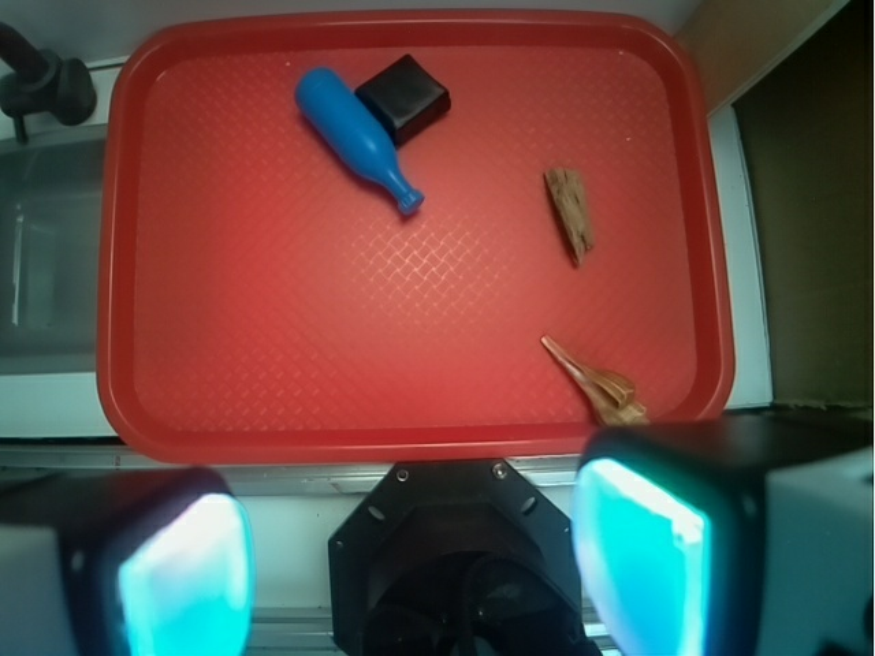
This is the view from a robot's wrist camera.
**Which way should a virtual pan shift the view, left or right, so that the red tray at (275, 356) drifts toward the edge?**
right

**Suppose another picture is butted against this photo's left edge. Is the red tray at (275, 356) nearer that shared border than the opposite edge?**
yes

